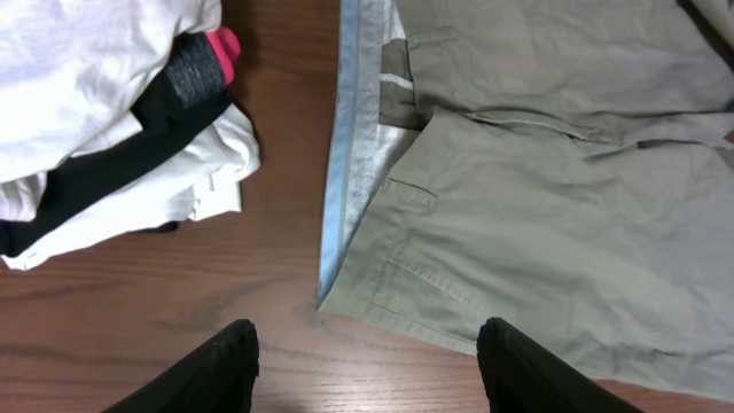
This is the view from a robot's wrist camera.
1. Estimate the left/right move needed to align the gripper with the cloth at (189, 188).
My estimate is 0.144m left.
2. how far ahead of the gripper tips is the cloth at (189, 188) along its axis
Approximately 0.200m.
